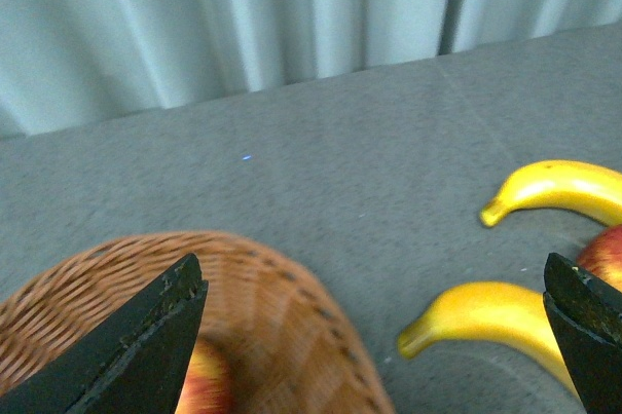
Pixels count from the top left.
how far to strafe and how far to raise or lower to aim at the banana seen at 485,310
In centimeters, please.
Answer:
right 9.2 cm, down 13.8 cm
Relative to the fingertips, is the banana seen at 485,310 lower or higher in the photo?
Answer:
lower
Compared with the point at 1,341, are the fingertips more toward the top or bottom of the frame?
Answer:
top
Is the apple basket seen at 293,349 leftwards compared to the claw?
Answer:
yes
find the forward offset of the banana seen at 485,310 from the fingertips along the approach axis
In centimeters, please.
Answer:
approximately 10.6 cm
